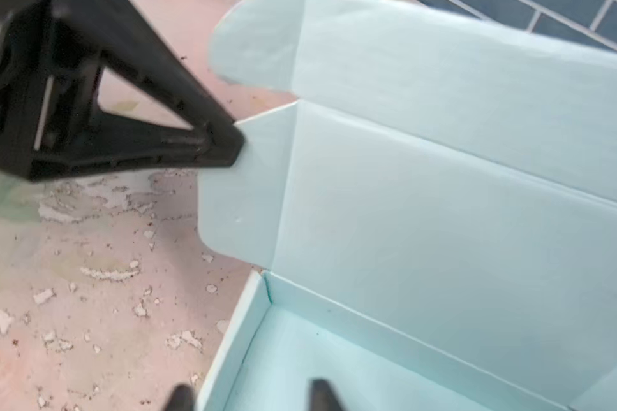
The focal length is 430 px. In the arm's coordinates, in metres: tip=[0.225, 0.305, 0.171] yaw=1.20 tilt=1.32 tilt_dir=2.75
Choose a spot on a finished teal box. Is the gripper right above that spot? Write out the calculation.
Finished teal box: pixel (538, 226)
Spot straight below the gripper: below the picture
Error right in the picture ~ 0.100 m
Error up in the picture ~ 0.056 m
Picture right, in the arm's axes = (cos(yaw), sin(yaw)) = (cos(1.20), sin(1.20)) = (0.362, 0.932)
Picture up, in the arm's axes = (-sin(yaw), cos(yaw)) = (-0.932, 0.362)
Move = error right * picture right + error up * picture up = 0.100 * (0.362, 0.932) + 0.056 * (-0.932, 0.362) = (-0.016, 0.113) m
New position = tip + move = (0.225, 0.305) + (-0.016, 0.113) = (0.209, 0.418) m
Distance to move = sqrt((-0.016)**2 + 0.113**2) = 0.114 m
Lined up (within 0.02 m)? 0.114 >= 0.02, so no
